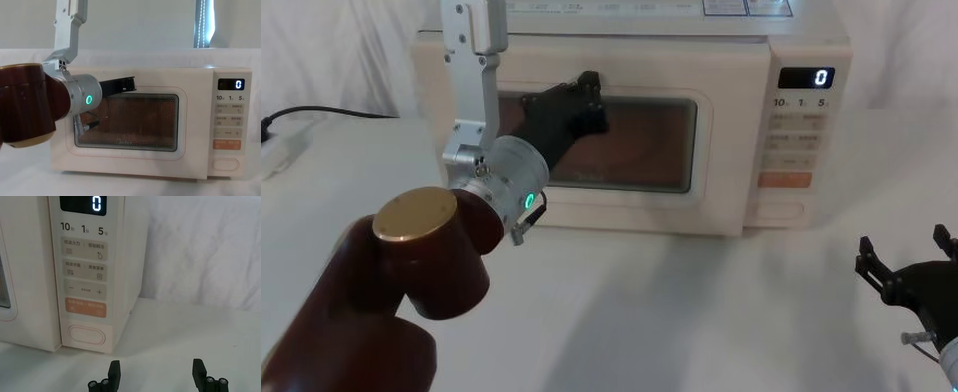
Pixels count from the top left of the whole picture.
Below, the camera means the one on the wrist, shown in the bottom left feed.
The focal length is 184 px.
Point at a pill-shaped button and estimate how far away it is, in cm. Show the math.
Location: (86, 335)
Endpoints: (69, 331), (104, 339)
Apparent size = √((104 − 69)² + (339 − 331)²) = 36 px
True size ≈ 5.3 cm
Depth = focal length × true size ÷ apparent size = 184 × 5.3 ÷ 36 = 27.1 cm
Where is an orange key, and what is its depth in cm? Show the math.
Location: (86, 308)
Endpoints: (65, 304), (106, 310)
Apparent size = √((106 − 65)² + (310 − 304)²) = 41 px
True size ≈ 5.7 cm
Depth = focal length × true size ÷ apparent size = 184 × 5.7 ÷ 41 = 25.6 cm
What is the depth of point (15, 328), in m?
0.28
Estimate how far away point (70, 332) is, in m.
0.27
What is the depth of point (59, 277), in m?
0.24
